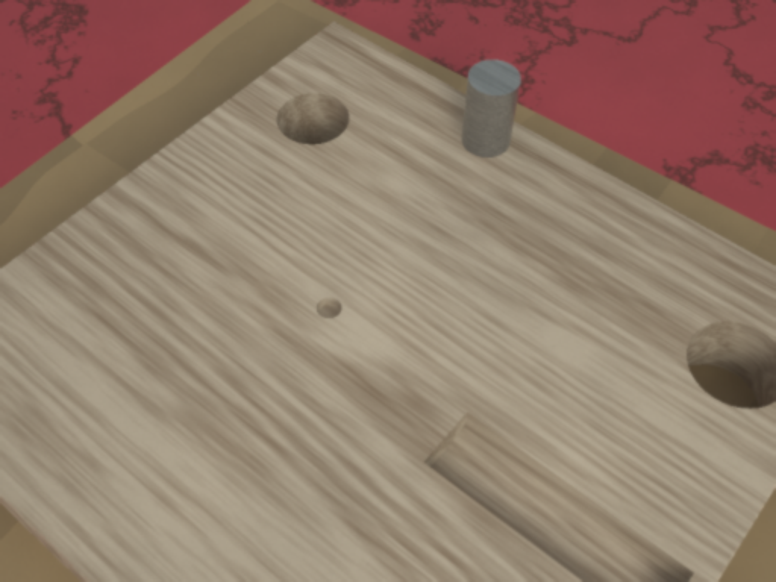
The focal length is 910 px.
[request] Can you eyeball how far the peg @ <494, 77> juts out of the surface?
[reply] 3 centimeters
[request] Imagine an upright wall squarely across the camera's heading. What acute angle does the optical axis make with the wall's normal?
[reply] 55 degrees
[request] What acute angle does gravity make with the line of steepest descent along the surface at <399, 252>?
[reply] 90 degrees
